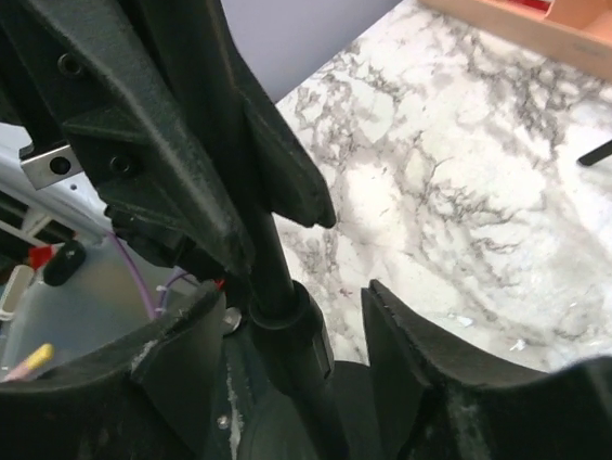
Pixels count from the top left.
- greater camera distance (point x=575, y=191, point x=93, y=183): Point x=575, y=191
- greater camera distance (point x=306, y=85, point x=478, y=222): Point x=306, y=85
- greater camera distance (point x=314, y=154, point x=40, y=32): Point x=314, y=154
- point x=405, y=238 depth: 15.1in
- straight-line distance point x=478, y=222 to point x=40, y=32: 12.7in
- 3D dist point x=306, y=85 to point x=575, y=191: 16.2in
